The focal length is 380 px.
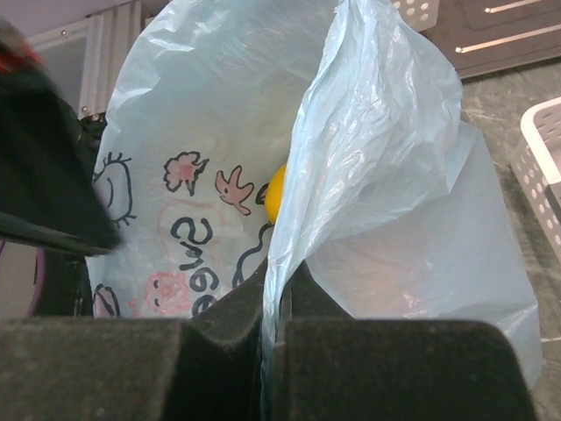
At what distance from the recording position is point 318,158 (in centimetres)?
12.2

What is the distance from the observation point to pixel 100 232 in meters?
0.174

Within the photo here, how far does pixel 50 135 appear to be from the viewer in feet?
0.535

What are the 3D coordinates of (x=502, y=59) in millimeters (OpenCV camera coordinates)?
(239, -163, 393)

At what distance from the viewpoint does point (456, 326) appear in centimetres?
3.3

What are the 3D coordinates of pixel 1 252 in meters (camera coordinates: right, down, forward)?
(-0.352, 0.052, 0.495)

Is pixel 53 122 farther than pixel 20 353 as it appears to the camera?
Yes

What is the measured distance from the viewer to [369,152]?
0.122 m

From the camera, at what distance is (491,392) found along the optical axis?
0.094 feet

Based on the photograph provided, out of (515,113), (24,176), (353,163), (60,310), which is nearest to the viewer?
(353,163)

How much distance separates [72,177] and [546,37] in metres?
0.467

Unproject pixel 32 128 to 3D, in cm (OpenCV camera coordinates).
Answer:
(-10.1, -3.3, 15.9)

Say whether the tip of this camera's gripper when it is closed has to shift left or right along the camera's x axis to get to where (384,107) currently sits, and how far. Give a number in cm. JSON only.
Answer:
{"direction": "right", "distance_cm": 3.4}

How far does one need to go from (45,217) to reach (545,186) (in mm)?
331

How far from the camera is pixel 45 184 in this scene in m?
0.159

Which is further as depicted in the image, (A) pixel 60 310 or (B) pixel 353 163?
(A) pixel 60 310

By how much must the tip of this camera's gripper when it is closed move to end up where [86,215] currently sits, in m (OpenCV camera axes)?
(-0.087, -0.016, 0.021)

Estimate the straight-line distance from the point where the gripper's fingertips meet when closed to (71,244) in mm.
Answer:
94

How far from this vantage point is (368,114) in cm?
12.9

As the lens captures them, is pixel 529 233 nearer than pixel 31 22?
Yes

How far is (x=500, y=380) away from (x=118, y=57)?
2.059ft

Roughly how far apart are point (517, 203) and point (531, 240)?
37mm

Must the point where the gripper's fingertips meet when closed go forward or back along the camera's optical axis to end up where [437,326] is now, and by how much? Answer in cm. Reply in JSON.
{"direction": "back", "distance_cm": 11.7}

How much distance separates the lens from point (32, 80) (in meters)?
0.151

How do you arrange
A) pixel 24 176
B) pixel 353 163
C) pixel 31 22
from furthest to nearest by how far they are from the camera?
pixel 31 22, pixel 24 176, pixel 353 163

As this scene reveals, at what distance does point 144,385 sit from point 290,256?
7.3cm

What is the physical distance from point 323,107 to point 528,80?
0.365m
